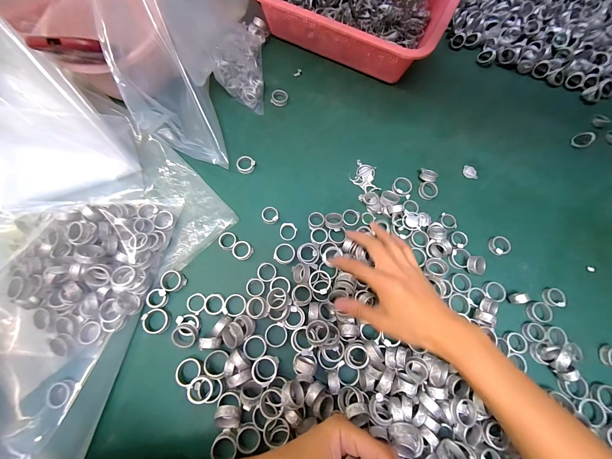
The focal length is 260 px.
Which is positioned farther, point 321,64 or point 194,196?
point 321,64

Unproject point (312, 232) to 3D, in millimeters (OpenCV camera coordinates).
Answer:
(8, 4, 346)

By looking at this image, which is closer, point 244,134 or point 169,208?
point 169,208

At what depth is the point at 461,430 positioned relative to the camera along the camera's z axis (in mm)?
267

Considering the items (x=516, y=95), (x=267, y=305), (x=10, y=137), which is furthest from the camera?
(x=516, y=95)

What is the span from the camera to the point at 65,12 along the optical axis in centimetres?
34.8

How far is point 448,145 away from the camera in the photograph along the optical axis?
1.327 feet

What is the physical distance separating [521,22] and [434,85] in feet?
0.729

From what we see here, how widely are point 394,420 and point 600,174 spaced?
1.558 ft

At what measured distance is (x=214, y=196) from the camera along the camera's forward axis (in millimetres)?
355

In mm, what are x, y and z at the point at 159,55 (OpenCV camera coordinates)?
(-195, -230, 344)

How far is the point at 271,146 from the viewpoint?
39.9 centimetres

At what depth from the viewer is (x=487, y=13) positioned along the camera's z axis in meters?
0.472

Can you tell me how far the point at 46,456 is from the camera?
10.04 inches

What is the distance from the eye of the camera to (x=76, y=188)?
1.171 ft

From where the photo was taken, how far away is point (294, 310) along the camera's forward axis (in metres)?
0.310

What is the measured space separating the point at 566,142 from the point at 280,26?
503 mm

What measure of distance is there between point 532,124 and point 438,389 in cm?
42.7

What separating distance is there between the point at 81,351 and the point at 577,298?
606mm

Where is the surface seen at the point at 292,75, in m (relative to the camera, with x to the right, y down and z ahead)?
(-0.022, -0.259, 0.438)

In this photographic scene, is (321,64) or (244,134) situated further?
(321,64)

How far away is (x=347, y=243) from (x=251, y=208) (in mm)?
139

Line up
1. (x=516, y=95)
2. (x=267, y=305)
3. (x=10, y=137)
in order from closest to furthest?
1. (x=267, y=305)
2. (x=10, y=137)
3. (x=516, y=95)
